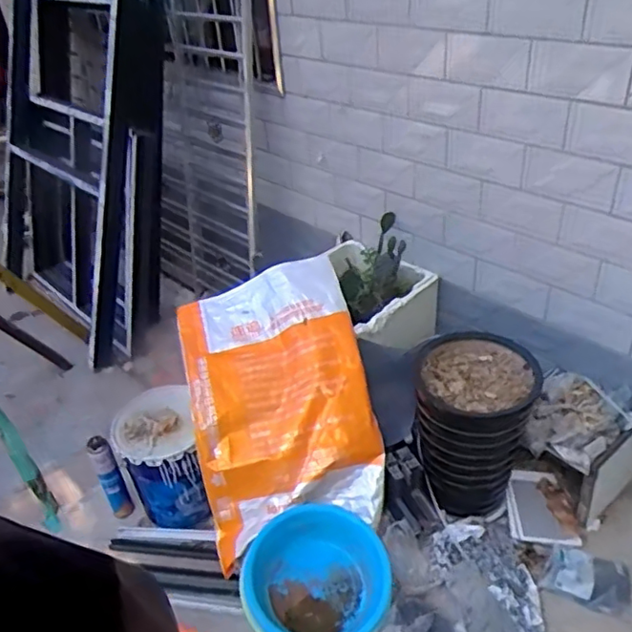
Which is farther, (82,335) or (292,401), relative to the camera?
(82,335)

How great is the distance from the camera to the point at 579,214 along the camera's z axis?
162.5 cm

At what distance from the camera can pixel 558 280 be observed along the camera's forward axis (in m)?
1.757

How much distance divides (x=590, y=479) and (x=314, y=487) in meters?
0.735

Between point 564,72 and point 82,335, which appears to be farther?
point 82,335

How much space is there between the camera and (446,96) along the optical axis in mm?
1712

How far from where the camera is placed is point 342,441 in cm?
165.8

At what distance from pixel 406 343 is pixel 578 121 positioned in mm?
807

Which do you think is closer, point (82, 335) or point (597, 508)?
point (597, 508)

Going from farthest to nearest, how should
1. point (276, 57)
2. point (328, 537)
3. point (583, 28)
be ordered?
point (276, 57) > point (328, 537) > point (583, 28)

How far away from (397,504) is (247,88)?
1595 mm

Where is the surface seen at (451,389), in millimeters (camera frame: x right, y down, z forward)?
(355, 192, 1577)

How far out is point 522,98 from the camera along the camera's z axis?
158.0 cm

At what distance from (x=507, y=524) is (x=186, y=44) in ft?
7.038

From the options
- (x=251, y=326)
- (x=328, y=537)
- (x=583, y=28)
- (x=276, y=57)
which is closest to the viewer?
(x=583, y=28)

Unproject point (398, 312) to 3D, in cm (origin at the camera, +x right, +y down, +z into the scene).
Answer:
(26.7, -1.1, 194.1)

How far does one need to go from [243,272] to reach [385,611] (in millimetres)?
1707

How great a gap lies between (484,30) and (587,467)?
1189 mm

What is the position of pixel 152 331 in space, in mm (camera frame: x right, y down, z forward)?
(-788, 76, 2885)

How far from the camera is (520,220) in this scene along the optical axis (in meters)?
1.767

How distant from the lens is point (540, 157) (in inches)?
64.00

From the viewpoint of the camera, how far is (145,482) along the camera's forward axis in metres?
1.732

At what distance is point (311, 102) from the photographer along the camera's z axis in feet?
6.915
